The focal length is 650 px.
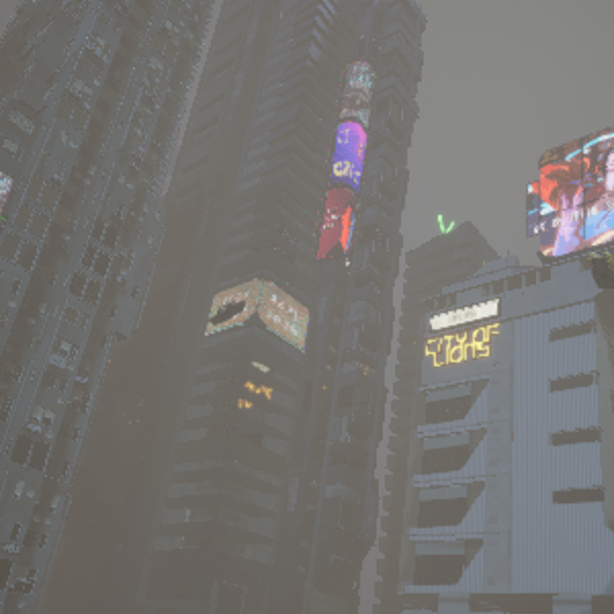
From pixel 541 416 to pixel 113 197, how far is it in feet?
154

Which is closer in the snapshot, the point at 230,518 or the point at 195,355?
the point at 230,518

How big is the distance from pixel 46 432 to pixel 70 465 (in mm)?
4131

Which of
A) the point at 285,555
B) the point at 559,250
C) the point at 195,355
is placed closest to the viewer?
the point at 285,555

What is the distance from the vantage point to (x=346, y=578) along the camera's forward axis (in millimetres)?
70714

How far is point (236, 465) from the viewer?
6915cm

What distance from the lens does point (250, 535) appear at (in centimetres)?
6716

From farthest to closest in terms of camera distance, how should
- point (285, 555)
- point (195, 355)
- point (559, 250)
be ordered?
point (195, 355)
point (559, 250)
point (285, 555)

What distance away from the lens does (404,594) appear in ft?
215

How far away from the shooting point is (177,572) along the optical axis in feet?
212

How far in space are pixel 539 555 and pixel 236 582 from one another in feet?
98.7

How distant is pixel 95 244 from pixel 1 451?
1975 centimetres

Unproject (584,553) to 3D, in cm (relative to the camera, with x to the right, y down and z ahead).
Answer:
(2538, 2253, 5505)

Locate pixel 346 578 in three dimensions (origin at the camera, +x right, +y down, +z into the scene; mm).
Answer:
(4715, 30833, 70714)

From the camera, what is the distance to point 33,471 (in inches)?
2037

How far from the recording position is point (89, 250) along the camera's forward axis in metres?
61.1

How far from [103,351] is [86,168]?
17.2 metres

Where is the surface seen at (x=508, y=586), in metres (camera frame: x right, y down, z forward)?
(19.38, 26.79, 58.12)

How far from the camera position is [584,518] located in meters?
56.6

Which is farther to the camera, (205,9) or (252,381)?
(205,9)

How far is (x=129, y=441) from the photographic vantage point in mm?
73799

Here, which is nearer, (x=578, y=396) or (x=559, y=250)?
(x=578, y=396)

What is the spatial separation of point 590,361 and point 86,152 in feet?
173
